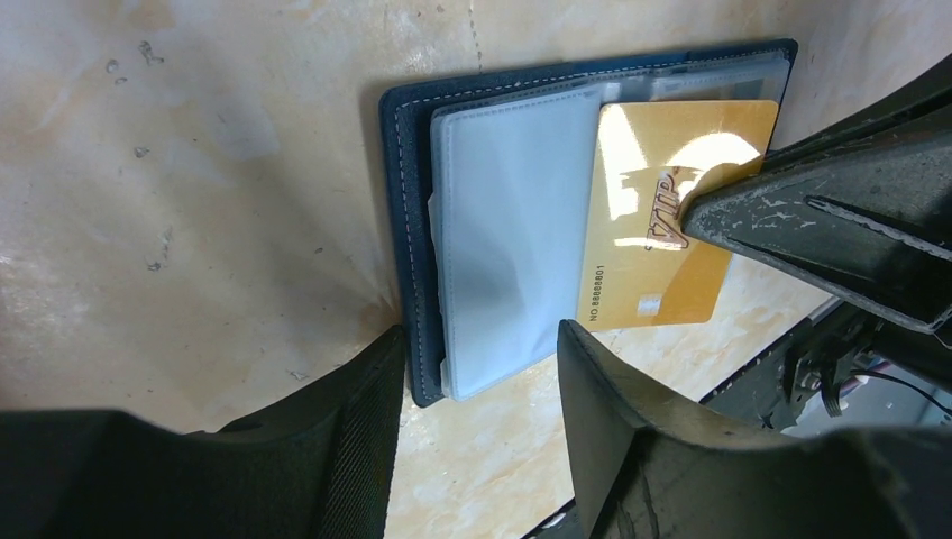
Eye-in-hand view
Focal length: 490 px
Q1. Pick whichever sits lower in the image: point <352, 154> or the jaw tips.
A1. The jaw tips.

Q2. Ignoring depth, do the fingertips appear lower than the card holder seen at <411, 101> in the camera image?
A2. Yes.

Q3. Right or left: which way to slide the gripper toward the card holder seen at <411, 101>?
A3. Left.

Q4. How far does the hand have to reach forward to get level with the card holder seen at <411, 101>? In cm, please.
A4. 2.4 centimeters.

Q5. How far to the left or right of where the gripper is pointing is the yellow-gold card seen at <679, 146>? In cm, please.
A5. Right by 6.0 centimeters.

